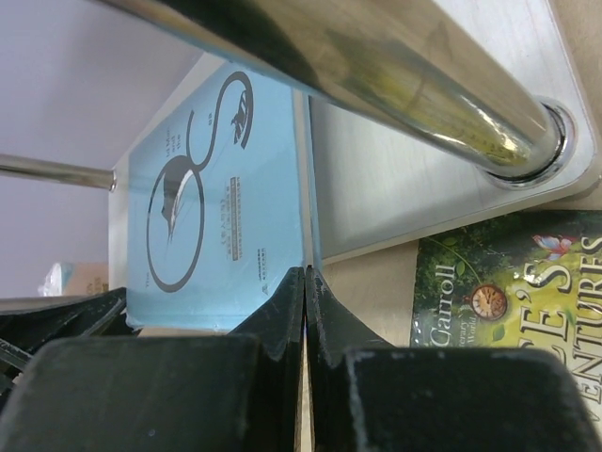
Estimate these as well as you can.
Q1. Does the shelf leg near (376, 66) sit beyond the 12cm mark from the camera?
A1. No

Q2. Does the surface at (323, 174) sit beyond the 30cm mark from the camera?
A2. No

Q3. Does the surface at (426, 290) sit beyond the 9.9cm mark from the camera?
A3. Yes

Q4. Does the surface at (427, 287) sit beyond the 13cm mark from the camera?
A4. Yes

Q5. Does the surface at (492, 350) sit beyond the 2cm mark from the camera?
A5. Yes

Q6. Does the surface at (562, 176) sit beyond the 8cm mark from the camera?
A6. Yes

